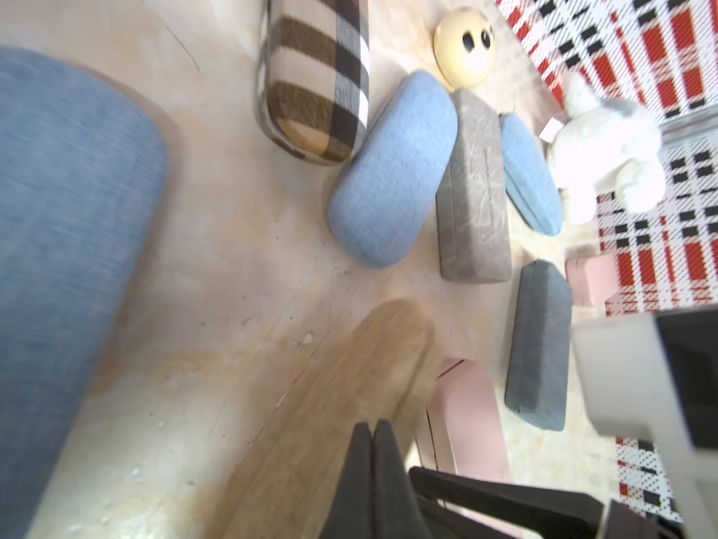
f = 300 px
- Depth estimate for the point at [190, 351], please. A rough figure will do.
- 14 cm
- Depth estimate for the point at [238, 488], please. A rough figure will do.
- 15 cm
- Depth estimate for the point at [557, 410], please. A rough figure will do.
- 29 cm
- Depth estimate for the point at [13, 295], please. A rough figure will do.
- 9 cm
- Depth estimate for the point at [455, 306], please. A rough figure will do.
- 27 cm
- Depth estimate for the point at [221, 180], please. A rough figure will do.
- 16 cm
